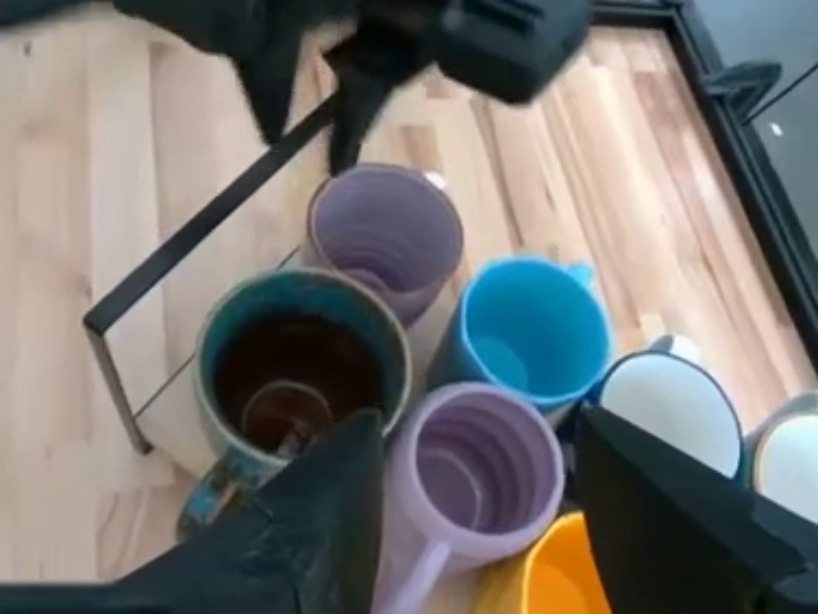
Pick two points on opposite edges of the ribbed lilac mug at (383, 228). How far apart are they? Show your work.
Real size ≈ 8.9 cm
Edge pixels: (321, 188), (452, 274)
Size in pixels = √((452 - 321)² + (274 - 188)²) = 157 px
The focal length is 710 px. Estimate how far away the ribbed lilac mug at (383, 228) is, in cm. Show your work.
Distance = focal length · real size / size in pixels = 710 · 8.9 / 157 = 40.2 cm
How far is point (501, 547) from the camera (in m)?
0.327
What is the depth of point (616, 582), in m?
0.091
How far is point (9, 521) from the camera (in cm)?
41.1
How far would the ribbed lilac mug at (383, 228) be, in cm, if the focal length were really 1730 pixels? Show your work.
Distance = focal length · real size / size in pixels = 1730 · 8.9 / 157 = 98.1 cm
